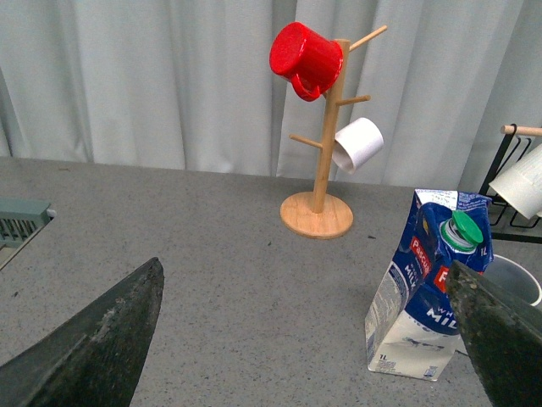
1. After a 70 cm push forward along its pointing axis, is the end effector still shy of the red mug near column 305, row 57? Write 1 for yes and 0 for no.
0
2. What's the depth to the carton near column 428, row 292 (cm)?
28.1
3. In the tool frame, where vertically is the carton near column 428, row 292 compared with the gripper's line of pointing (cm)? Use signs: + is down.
13.4
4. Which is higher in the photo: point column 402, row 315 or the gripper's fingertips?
the gripper's fingertips
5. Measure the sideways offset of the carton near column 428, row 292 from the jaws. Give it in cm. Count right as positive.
12.1
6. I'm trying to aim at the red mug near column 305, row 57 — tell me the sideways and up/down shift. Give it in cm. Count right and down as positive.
3.1, -2.3
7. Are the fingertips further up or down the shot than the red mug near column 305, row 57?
down
